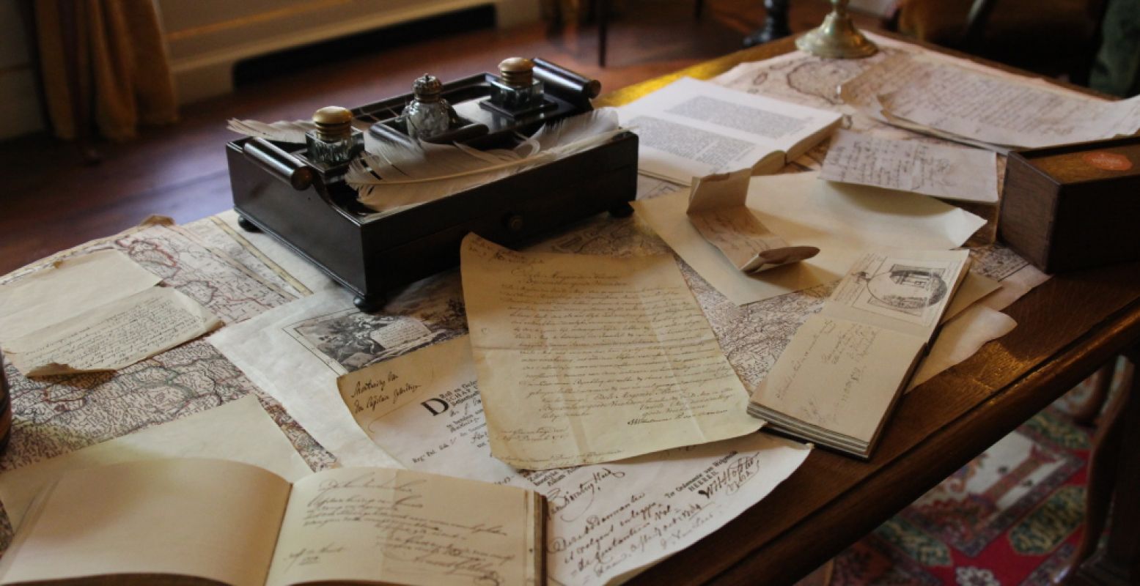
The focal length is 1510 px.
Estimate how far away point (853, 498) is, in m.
1.12
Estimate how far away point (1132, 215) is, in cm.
136.1
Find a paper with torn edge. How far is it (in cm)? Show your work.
Position in the image: (811, 227)
Endpoints: (667, 241), (982, 220)
Span in pixels = sqrt((982 - 667)**2 + (241 - 220)**2) = 316 px
Physical span ~ 30.1 cm
Distance = focal length * physical span / span in pixels = 1510 * 30.1 / 316 = 143.8 cm
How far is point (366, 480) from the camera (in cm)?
108.5
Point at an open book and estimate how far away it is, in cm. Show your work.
Position in the image: (718, 130)
Endpoints: (622, 125), (835, 128)
Span in pixels = sqrt((835 - 622)**2 + (128 - 125)**2) = 213 px
Physical span ~ 23.0 cm
Distance = focal length * physical span / span in pixels = 1510 * 23.0 / 213 = 163.1 cm
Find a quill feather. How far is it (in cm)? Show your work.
Position in the image: (468, 163)
Endpoints: (349, 184), (618, 129)
Span in pixels = sqrt((618 - 349)**2 + (184 - 129)**2) = 275 px
Physical span ~ 24.4 cm
Distance = focal length * physical span / span in pixels = 1510 * 24.4 / 275 = 134.0 cm
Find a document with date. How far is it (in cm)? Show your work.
Position in the image: (594, 357)
Endpoints: (466, 307), (758, 423)
Span in pixels = sqrt((758 - 466)**2 + (423 - 307)**2) = 314 px
Physical span ~ 25.8 cm
Distance = focal length * physical span / span in pixels = 1510 * 25.8 / 314 = 124.1 cm
